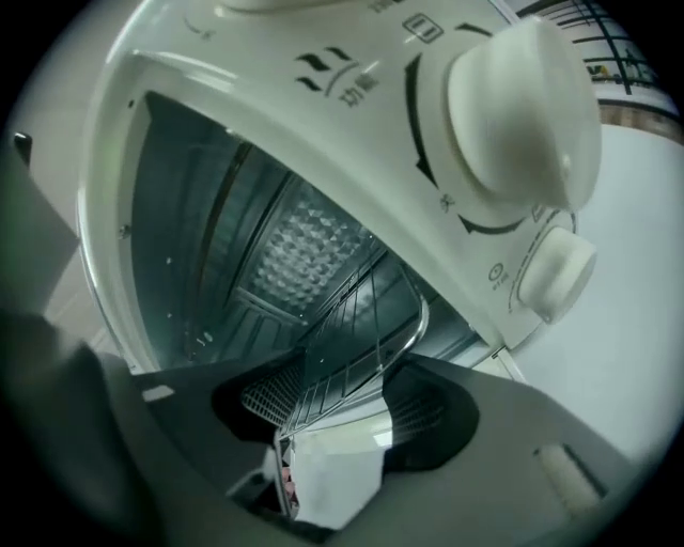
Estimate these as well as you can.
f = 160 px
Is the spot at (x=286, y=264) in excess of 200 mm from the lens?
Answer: yes
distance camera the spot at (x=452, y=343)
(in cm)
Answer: about 11.1 cm
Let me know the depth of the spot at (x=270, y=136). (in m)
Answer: about 0.026 m
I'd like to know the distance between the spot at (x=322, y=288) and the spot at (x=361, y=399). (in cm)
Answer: about 23.0 cm
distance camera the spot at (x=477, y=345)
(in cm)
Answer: about 9.3 cm
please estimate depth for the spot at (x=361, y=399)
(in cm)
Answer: about 14.8 cm
